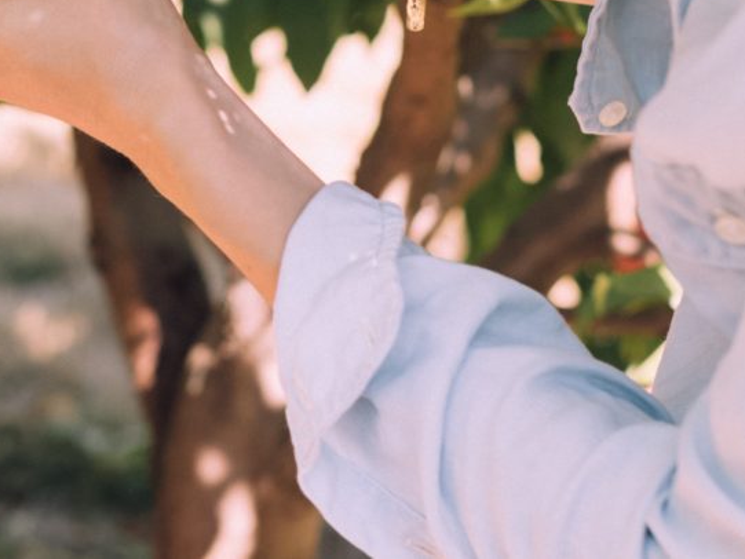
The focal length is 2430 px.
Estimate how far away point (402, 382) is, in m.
0.762
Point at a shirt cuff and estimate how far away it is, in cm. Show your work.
Position in the image: (335, 309)
Edges: (305, 468), (358, 189)
Apparent size = sqrt((358 - 305)**2 + (468 - 189)**2) = 284 px
Physical size ~ 9.0 cm
Distance = focal length * physical size / apparent size = 2430 * 9.0 / 284 = 77.0 cm
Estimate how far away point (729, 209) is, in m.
0.726
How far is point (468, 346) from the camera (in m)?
0.764
